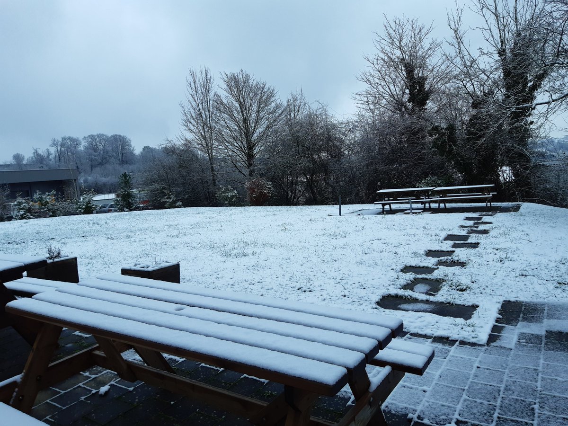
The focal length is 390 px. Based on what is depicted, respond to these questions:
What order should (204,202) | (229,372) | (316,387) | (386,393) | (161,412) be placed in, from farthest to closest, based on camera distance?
(204,202), (229,372), (161,412), (386,393), (316,387)

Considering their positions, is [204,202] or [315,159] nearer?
[315,159]

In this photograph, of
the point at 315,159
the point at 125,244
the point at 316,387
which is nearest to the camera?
the point at 316,387

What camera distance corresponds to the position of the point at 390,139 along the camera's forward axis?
16750mm

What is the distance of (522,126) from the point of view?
432 inches

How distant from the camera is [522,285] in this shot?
4.16 m

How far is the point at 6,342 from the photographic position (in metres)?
3.12

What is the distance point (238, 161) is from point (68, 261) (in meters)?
17.3

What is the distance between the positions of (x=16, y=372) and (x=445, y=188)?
1034 cm

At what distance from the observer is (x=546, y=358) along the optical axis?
8.38 ft

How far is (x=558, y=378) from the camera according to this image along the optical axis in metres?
2.29

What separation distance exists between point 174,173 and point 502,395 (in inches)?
881

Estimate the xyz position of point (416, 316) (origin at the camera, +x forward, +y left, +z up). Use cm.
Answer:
(345, -118, -92)

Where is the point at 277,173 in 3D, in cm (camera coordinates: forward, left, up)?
(1984, 35, 199)

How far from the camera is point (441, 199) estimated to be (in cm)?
1096

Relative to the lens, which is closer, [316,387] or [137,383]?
[316,387]

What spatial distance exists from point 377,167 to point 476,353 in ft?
47.8

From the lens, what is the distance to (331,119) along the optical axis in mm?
18984

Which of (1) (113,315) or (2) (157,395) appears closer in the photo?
(1) (113,315)

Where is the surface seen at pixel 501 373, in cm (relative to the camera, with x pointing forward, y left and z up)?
(239, -134, -99)

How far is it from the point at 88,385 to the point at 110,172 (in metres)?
49.4

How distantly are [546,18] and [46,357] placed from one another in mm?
10863

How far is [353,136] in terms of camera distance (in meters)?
18.3
